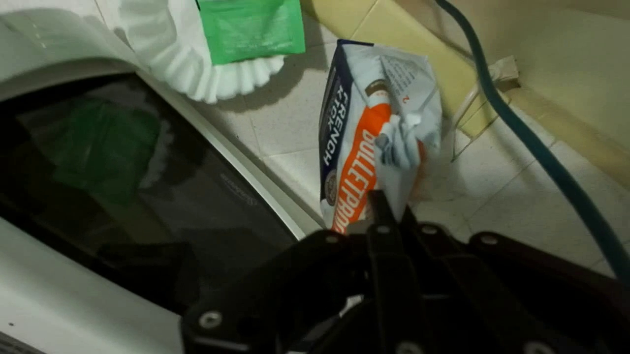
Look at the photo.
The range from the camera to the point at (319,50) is 35.2cm.
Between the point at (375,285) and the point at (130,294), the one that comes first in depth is the point at (375,285).
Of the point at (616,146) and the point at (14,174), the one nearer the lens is the point at (14,174).
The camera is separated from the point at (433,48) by 35.0cm.
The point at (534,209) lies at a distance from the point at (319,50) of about 23.9cm.
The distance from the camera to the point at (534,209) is 29.9cm.
